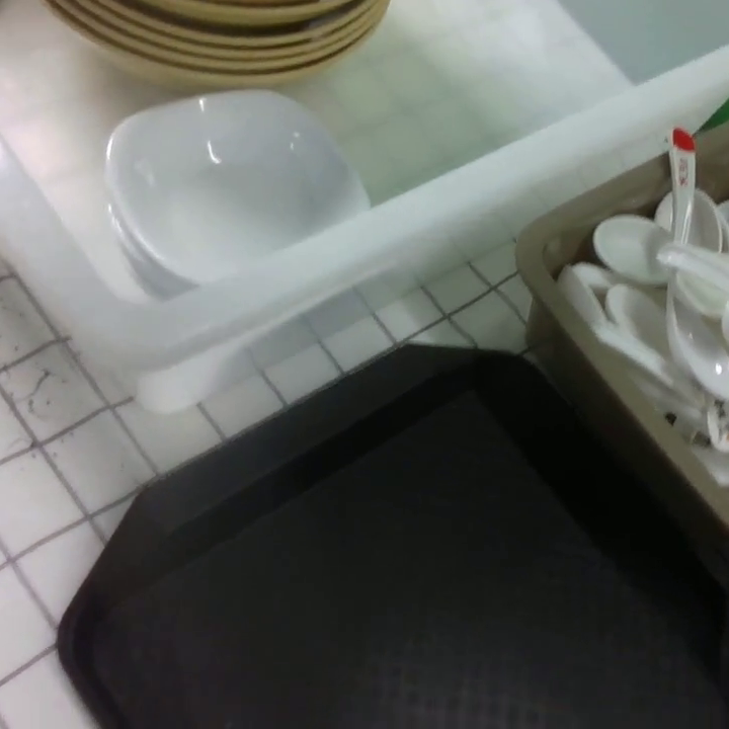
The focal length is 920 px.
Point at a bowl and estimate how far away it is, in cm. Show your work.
Location: (233, 178)
Edge pixels: (116, 221), (328, 134)
Apparent size = √((328 − 116)² + (221 − 134)²) = 229 px
True size ≈ 12.3 cm
Depth = focal length × true size / apparent size = 920 × 12.3 / 229 = 49.4 cm
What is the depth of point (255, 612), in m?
0.46
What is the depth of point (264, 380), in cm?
52.7
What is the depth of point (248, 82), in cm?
52.1
